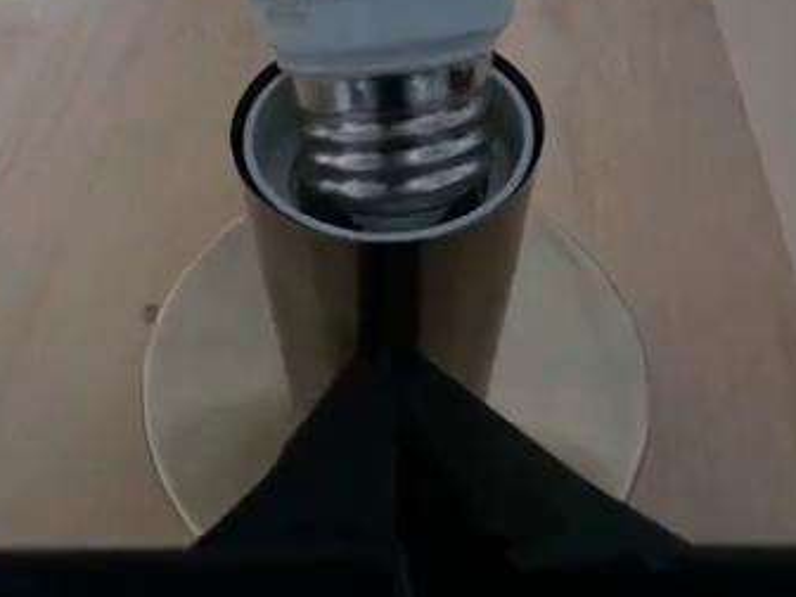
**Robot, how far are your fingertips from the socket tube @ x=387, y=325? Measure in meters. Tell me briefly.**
The socket tube @ x=387, y=325 lies roughly 0.013 m from the fingertips.

